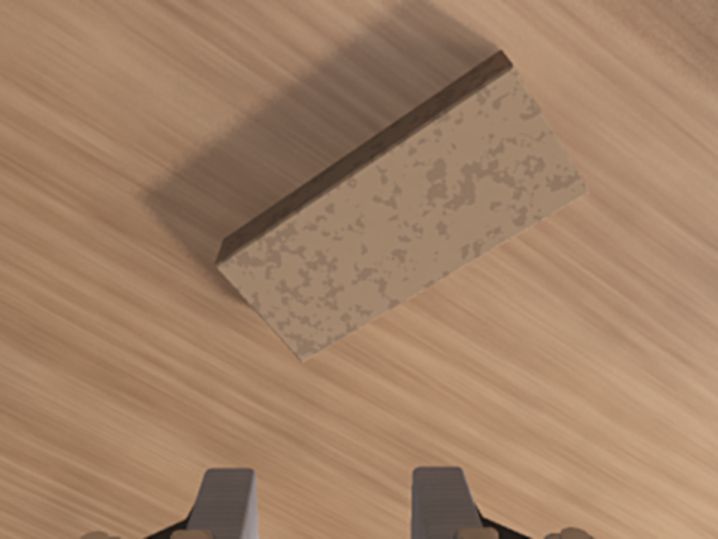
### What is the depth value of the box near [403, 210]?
21.9 centimeters.

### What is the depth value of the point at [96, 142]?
22.9 centimeters.

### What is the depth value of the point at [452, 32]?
21.4 centimeters.

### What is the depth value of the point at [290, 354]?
26.7 centimeters.

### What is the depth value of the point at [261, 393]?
27.6 centimeters.

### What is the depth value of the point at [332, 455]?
29.1 centimeters.

